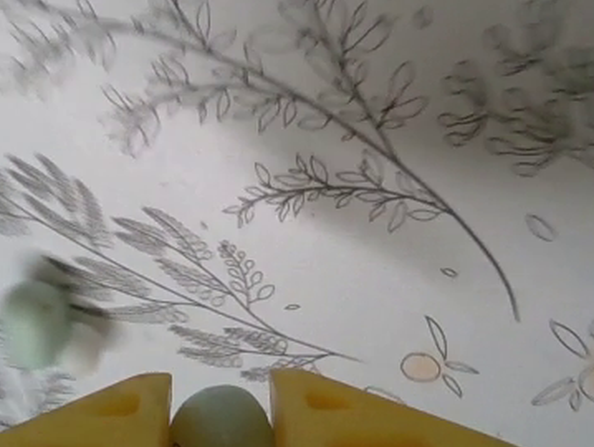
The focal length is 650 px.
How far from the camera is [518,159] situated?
0.414 feet

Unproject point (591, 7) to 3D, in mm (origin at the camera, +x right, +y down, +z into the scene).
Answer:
(49, -36, 112)

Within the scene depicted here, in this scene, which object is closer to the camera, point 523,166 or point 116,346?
point 523,166

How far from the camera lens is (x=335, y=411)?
0.080m

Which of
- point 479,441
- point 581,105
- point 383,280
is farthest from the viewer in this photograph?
point 383,280

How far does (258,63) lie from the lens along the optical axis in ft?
0.396

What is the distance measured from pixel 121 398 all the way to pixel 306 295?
6.8cm

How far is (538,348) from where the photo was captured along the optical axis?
0.146 meters

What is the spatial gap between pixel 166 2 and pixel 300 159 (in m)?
0.040

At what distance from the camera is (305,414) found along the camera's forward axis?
79mm

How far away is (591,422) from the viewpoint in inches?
6.09

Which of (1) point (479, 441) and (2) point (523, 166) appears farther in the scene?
(2) point (523, 166)

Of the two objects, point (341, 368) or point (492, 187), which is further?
point (341, 368)

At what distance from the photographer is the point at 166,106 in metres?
0.127

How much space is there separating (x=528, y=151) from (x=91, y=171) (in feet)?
0.287

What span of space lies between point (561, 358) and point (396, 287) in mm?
38

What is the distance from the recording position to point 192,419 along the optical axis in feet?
0.295

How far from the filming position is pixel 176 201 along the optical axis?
0.137 meters

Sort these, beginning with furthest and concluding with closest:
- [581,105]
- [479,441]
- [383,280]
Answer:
[383,280], [581,105], [479,441]

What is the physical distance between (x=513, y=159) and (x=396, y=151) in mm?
21

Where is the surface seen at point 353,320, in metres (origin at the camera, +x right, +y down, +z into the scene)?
(0.012, 0.021, 0.148)

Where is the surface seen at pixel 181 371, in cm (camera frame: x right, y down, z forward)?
(-2.9, 3.6, 16.0)

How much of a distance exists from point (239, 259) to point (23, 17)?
0.222ft
